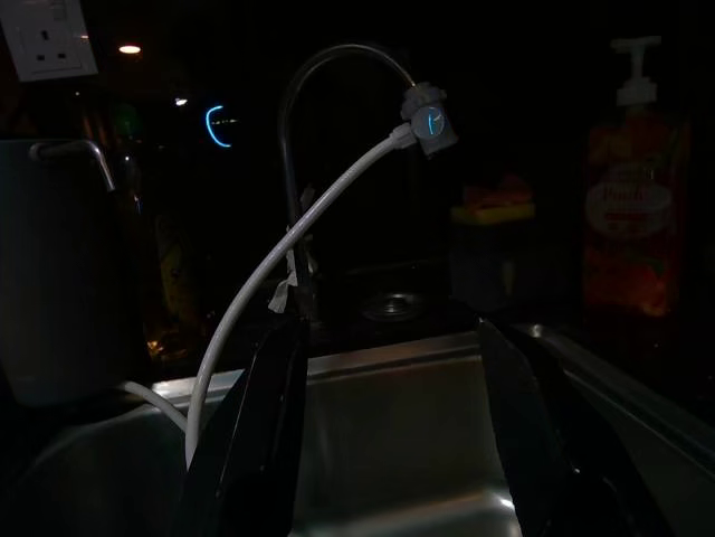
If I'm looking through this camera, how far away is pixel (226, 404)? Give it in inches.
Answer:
3 inches.
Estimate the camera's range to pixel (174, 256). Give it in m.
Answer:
It's roughly 0.48 metres from the lens.
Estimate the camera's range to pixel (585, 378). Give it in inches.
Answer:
Around 16 inches.
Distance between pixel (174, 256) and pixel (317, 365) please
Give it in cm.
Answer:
Around 19 centimetres, point to point.
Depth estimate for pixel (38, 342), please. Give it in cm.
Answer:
40 centimetres, roughly.
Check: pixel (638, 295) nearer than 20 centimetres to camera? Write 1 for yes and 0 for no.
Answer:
0
